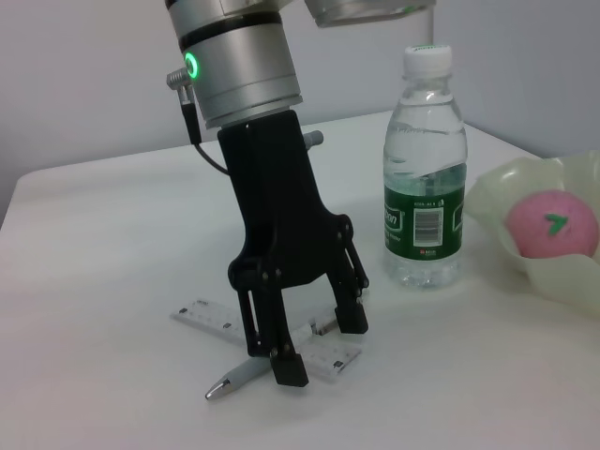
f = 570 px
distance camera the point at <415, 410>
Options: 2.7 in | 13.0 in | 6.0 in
13.0 in
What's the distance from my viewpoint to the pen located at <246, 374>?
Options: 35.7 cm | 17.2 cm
35.7 cm
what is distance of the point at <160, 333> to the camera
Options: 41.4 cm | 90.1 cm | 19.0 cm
41.4 cm
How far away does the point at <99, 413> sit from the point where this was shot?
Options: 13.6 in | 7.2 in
13.6 in
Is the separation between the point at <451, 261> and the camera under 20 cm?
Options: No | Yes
No
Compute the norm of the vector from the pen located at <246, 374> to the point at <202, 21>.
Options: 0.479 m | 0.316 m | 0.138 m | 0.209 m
0.209 m
